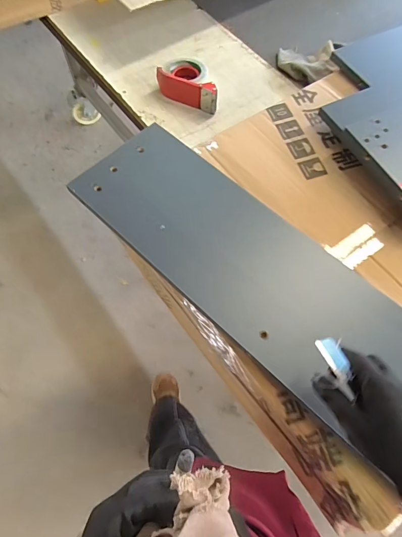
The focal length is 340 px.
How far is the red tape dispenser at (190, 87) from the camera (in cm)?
83.3
